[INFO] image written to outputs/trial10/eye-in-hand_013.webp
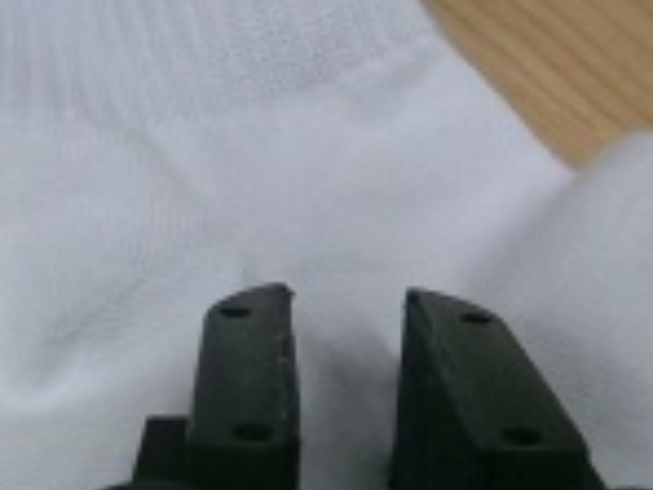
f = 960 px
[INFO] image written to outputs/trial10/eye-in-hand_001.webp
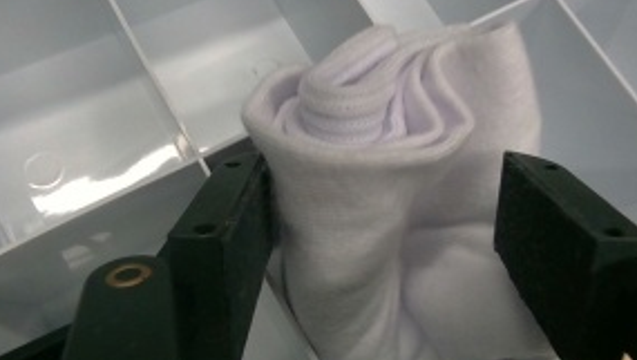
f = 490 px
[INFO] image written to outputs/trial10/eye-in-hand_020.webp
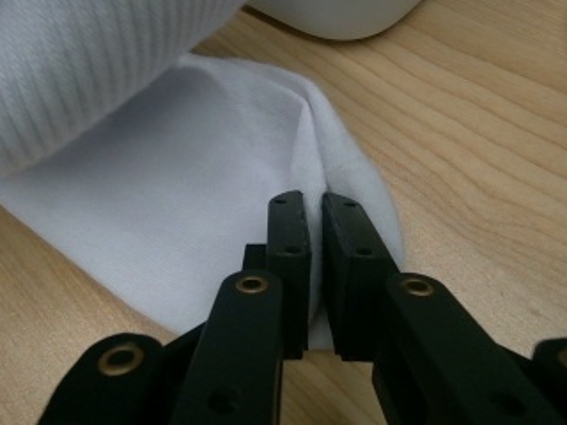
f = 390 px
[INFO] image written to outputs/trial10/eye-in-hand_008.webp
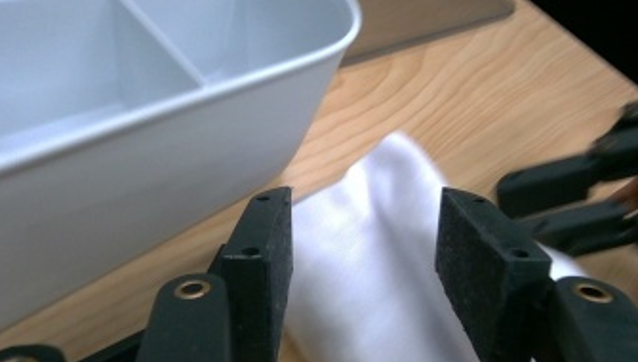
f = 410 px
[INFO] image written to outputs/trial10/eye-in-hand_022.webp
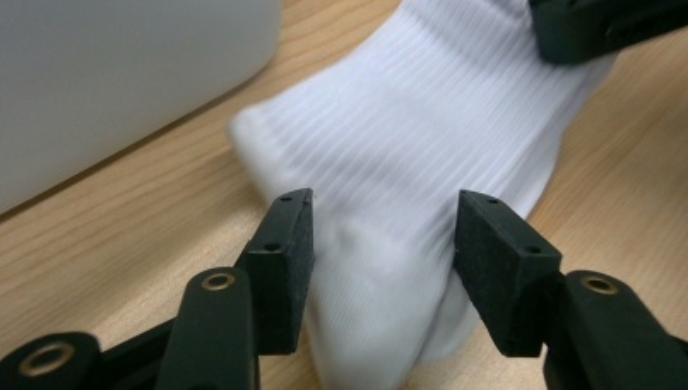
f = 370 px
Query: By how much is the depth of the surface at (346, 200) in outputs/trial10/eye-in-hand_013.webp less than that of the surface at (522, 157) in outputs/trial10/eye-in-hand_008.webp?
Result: 240 millimetres
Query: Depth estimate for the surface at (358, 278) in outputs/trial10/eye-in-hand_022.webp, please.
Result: 119 millimetres
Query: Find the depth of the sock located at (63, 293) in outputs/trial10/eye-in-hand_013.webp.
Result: 103 millimetres
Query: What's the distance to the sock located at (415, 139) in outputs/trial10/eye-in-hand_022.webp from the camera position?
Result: 166 millimetres
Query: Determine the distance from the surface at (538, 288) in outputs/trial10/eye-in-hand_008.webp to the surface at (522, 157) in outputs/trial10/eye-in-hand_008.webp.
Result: 319 millimetres
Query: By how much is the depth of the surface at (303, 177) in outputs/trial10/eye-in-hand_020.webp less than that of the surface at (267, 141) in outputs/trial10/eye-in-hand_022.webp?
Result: 52 millimetres
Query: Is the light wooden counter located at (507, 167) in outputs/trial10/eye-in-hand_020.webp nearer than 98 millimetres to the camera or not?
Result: nope
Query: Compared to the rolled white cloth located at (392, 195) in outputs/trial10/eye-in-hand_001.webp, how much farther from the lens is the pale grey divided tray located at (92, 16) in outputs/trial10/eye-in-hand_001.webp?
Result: 112 millimetres
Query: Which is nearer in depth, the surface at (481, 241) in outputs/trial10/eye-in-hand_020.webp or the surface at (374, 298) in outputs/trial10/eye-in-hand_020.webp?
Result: the surface at (374, 298) in outputs/trial10/eye-in-hand_020.webp
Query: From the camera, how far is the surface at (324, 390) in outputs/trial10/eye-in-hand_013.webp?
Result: 102 millimetres
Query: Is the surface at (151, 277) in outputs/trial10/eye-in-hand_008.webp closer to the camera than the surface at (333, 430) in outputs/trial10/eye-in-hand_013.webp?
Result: nope
